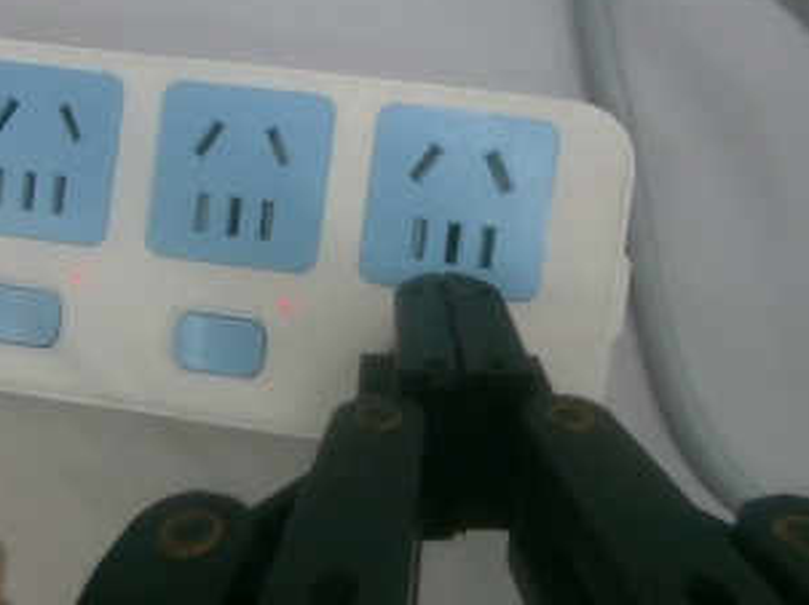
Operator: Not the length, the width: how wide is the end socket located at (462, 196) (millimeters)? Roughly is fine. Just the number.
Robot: 35
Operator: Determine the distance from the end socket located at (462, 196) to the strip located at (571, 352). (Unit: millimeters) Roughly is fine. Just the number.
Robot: 36
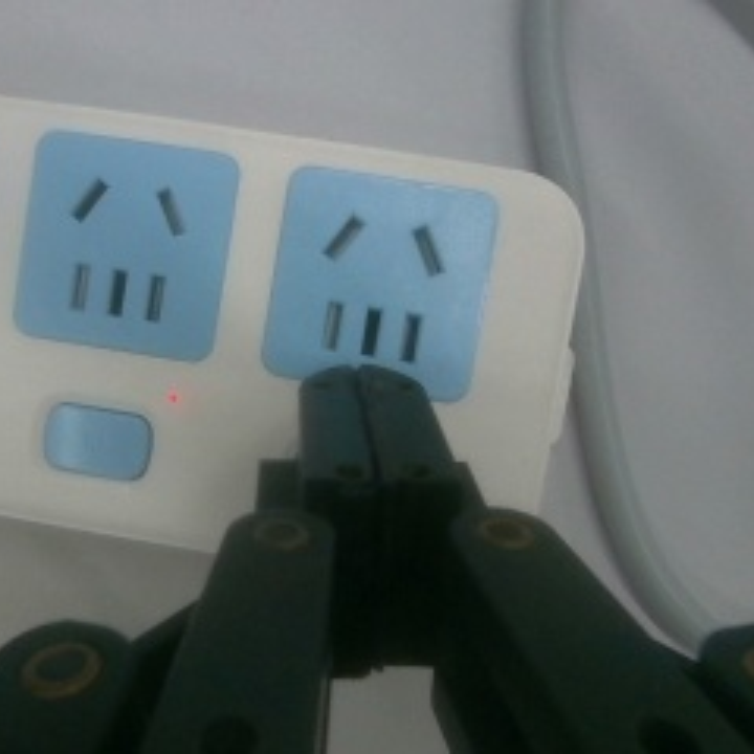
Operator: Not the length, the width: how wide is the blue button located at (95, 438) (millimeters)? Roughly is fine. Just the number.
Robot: 12
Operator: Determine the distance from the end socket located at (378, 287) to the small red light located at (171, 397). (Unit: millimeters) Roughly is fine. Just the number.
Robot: 38
